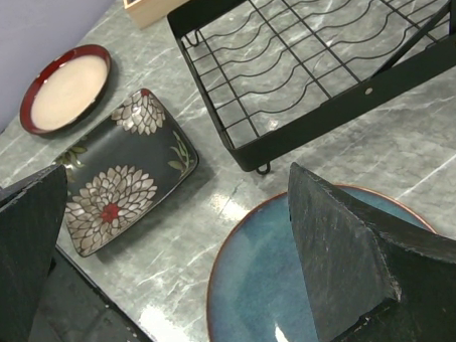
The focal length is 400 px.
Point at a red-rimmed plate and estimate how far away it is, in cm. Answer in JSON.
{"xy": [91, 98], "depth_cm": 67.9}
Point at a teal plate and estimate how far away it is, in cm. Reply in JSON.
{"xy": [260, 321], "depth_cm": 35.8}
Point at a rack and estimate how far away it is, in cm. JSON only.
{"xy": [294, 49], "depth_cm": 53.3}
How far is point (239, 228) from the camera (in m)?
0.400
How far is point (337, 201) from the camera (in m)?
0.103
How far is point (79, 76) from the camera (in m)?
0.732
